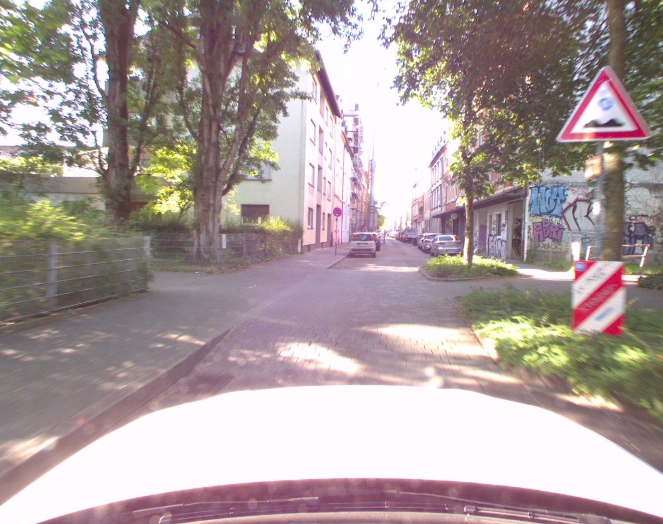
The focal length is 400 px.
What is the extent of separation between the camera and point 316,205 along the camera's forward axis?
91.3 feet

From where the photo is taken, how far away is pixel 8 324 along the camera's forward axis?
525 centimetres

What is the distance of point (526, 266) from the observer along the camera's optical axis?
17.8 meters

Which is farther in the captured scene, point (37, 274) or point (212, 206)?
point (212, 206)

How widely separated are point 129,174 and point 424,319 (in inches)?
474

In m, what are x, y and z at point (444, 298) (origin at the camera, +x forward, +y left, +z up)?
(8.40, -2.36, -0.74)

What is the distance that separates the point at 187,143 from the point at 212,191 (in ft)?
13.0

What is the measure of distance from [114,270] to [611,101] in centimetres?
763

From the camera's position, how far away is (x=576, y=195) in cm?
1972

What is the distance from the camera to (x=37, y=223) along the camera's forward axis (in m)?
6.31

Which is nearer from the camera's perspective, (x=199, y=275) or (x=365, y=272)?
(x=199, y=275)

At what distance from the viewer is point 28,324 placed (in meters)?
5.45

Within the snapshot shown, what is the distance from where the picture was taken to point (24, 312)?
5.71 metres

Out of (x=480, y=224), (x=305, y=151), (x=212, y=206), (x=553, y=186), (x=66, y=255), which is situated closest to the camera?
(x=66, y=255)

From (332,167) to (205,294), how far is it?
2890 cm

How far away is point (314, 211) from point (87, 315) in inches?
841

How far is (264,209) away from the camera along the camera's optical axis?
23959mm

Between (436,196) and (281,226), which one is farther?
(436,196)

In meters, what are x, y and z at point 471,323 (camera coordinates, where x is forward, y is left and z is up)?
(5.51, -1.91, -0.81)

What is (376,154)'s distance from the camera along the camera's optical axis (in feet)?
182

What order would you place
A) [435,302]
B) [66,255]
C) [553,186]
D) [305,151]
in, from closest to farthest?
[66,255], [435,302], [553,186], [305,151]

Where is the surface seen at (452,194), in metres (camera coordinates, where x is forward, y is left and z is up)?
(43.59, -13.34, 7.40)

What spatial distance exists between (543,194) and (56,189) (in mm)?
28586
